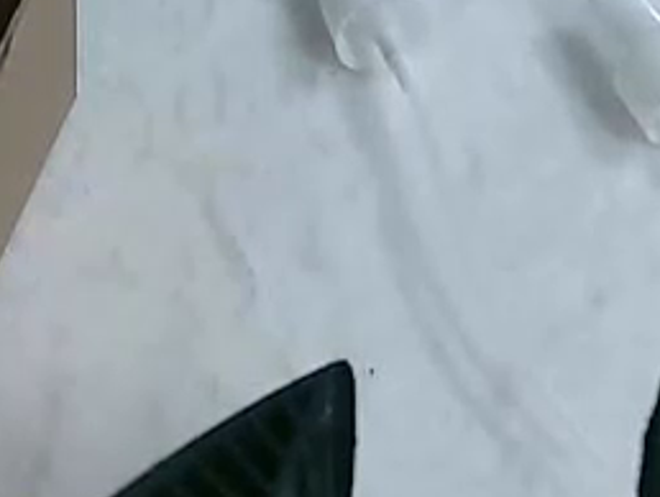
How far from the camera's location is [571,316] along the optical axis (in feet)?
0.780

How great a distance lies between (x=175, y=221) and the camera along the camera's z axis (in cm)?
23.8

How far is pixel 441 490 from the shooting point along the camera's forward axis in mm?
213

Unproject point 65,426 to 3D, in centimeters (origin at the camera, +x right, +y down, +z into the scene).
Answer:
(-4.7, 3.2, 21.0)

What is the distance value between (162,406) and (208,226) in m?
0.041

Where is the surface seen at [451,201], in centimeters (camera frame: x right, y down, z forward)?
(2.7, -1.0, 25.0)

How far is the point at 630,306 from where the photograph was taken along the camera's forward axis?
241 mm

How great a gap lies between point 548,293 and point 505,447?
38 mm

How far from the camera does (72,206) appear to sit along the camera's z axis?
0.237m

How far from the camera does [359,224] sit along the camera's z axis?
24.4cm

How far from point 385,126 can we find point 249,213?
0.040 metres

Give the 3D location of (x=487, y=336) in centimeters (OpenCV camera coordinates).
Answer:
(3.2, 1.8, 23.2)

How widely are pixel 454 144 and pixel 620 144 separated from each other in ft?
0.133

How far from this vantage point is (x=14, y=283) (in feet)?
0.738

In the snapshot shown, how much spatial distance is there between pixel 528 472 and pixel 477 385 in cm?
2.0

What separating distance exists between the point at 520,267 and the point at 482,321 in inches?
0.66

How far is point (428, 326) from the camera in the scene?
0.232m

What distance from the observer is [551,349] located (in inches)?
9.16
